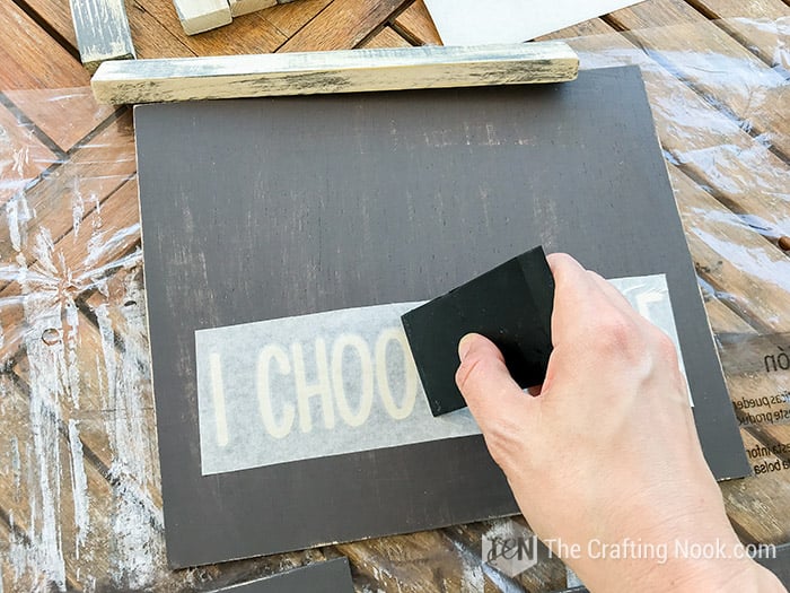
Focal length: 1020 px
From the image, estimate how long the distressed wooden frame piece @ [332, 72] really is.
[A] 12.3 cm [B] 26.1 cm
Answer: [B]
Camera-to-dark gray painted board @ [388, 244] range?
[A] 106.8 cm [B] 54.7 cm [C] 28.0 cm
Answer: [B]
Tell me how wide the black squeegee tool is.
[A] 2.3 cm [B] 7.4 cm [C] 4.1 cm
Answer: [B]
